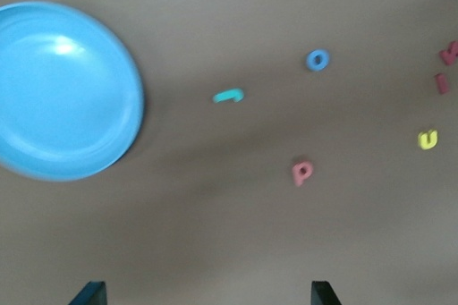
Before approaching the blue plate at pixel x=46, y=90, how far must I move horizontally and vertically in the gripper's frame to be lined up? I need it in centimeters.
The sideways and vertical offset from the gripper's axis to the blue plate at pixel x=46, y=90 is 20.2 cm to the left and 11.8 cm up.
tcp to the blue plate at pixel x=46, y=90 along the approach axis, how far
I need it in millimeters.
Around 242 mm forward.
